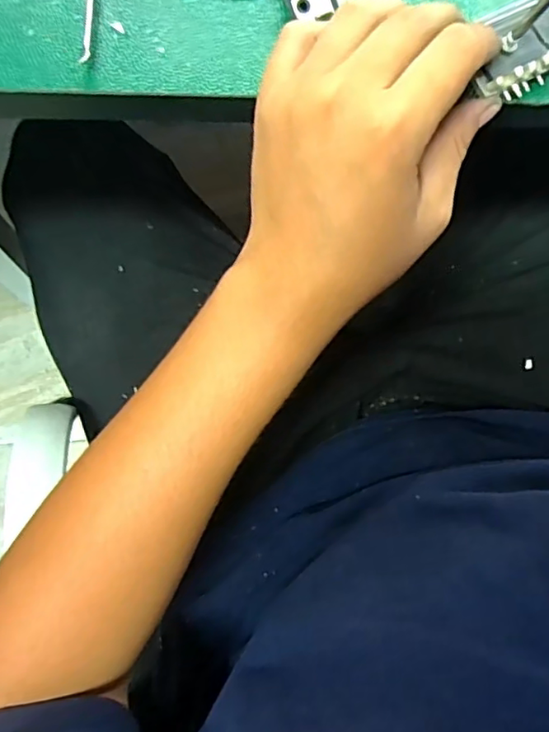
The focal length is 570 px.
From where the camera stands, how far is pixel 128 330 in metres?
0.422

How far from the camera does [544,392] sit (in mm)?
423

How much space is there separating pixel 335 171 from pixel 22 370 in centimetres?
94.5

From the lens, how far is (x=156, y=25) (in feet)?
0.795

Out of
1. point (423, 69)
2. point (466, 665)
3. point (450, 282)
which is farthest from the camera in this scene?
point (450, 282)

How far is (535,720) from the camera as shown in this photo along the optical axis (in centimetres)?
19.6

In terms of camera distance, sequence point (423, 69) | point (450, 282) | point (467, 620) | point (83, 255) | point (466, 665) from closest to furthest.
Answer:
1. point (423, 69)
2. point (466, 665)
3. point (467, 620)
4. point (83, 255)
5. point (450, 282)

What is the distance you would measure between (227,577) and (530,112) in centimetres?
31.2

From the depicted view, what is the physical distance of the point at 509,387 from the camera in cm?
42.7

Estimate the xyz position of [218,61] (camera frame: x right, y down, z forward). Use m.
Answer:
(-0.024, -0.129, 0.242)

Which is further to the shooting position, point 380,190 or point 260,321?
point 260,321

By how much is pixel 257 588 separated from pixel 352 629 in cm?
10.8

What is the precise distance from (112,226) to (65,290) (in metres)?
0.063

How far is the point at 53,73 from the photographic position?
9.20 inches

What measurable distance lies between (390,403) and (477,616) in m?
0.202

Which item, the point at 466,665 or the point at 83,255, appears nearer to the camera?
the point at 466,665

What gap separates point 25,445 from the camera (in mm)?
370

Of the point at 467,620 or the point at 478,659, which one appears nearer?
the point at 478,659

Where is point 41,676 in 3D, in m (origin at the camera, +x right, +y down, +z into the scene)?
(-0.103, 0.138, 0.257)

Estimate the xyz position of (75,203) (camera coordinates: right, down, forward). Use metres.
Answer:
(-0.159, -0.130, 0.461)

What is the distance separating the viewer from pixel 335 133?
0.205m

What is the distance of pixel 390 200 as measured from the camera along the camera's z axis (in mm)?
214

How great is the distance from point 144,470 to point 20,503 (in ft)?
0.507
